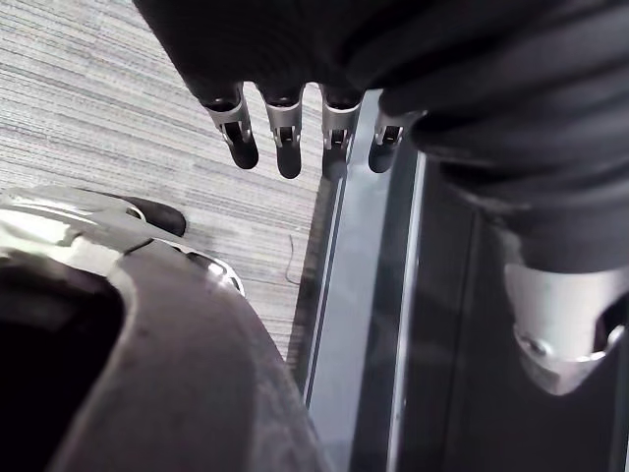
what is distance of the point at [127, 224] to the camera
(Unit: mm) The point at [127, 224] sits about 213 millimetres away.
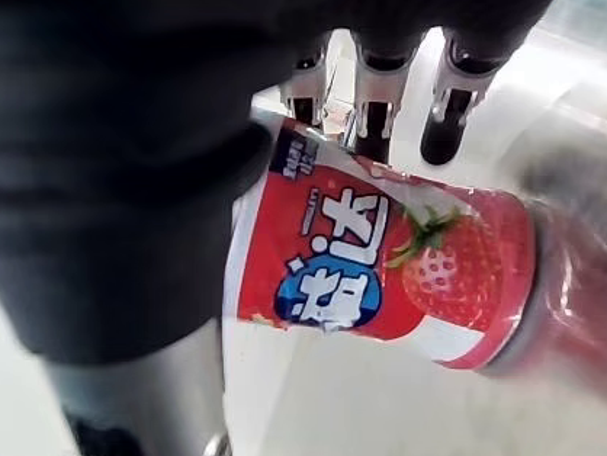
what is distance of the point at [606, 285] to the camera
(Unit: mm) The point at [606, 285] sits about 125 millimetres away.
